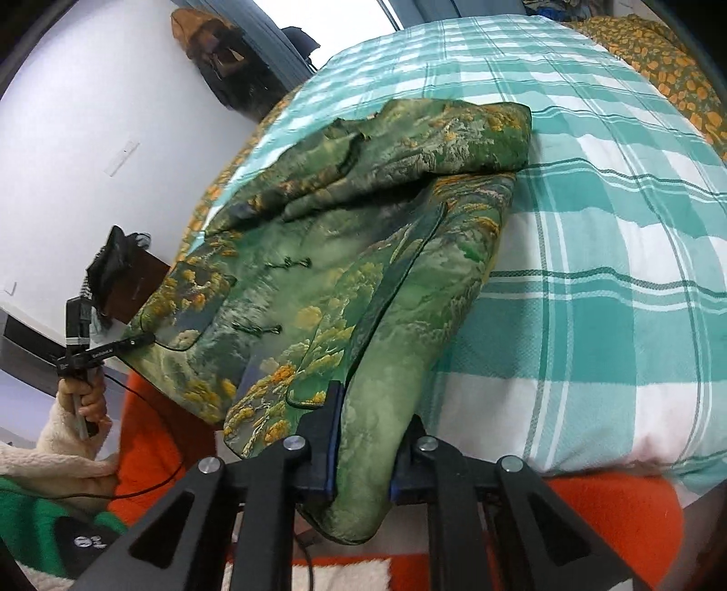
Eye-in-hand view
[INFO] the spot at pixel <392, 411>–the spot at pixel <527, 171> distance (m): 0.351
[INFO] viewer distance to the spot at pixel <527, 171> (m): 0.275
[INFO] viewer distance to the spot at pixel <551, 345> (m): 0.186
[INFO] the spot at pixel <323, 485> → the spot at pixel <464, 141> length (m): 0.336
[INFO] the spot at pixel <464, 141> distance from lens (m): 0.259
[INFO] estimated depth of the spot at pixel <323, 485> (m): 0.066
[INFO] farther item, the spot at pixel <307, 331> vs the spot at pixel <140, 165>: spot at pixel <140, 165>
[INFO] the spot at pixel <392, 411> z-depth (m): 0.089
